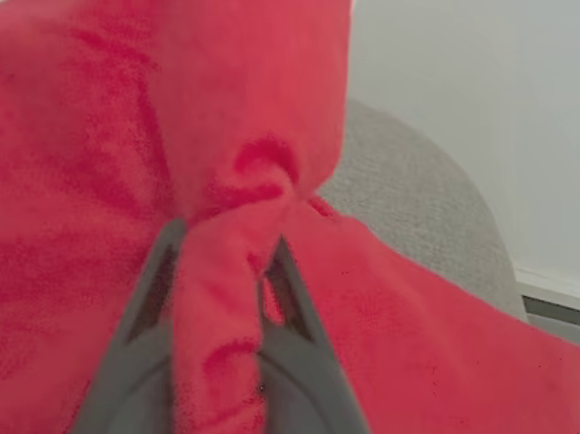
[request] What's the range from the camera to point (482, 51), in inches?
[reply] About 17.9 in
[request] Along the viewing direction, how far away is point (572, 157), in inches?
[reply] About 21.4 in
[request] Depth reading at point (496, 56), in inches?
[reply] About 18.1 in
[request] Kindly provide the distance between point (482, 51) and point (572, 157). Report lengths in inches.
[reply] About 5.6 in
